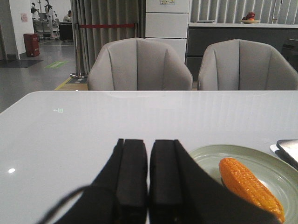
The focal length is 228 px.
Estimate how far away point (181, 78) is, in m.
1.077
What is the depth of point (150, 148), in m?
0.493
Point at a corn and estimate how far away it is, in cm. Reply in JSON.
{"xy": [250, 187], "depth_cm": 32.3}
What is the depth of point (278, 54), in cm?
113.4
